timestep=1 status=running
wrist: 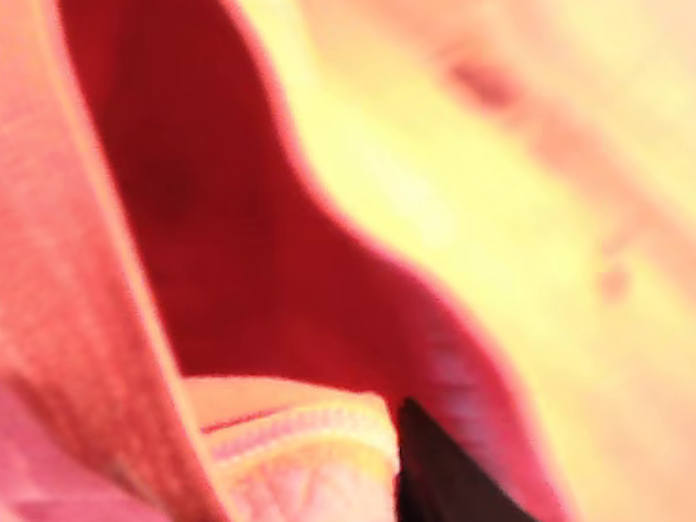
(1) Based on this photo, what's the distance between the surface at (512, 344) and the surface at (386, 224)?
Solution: 7.2 centimetres
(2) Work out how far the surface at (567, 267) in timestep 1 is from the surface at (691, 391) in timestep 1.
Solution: 7.9 centimetres
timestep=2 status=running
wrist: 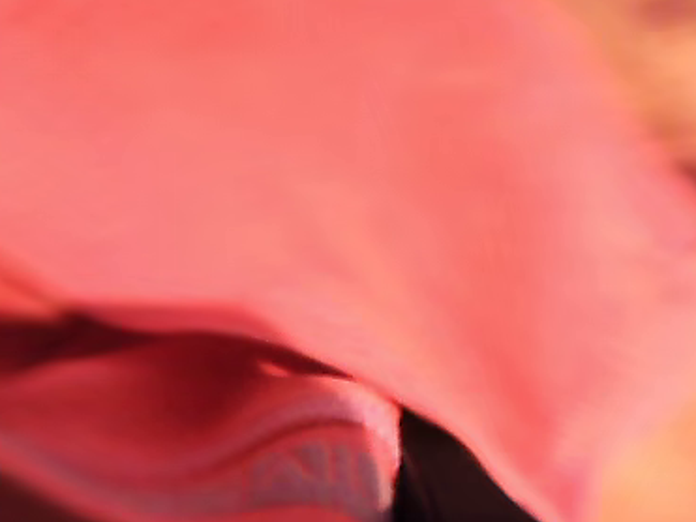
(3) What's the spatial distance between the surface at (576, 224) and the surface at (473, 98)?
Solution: 4.6 centimetres
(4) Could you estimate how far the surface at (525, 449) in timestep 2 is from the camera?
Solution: 19.9 centimetres
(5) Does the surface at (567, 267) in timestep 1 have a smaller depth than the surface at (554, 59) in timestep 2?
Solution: no
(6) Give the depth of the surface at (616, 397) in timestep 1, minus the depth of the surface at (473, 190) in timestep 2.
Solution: 14.1 centimetres
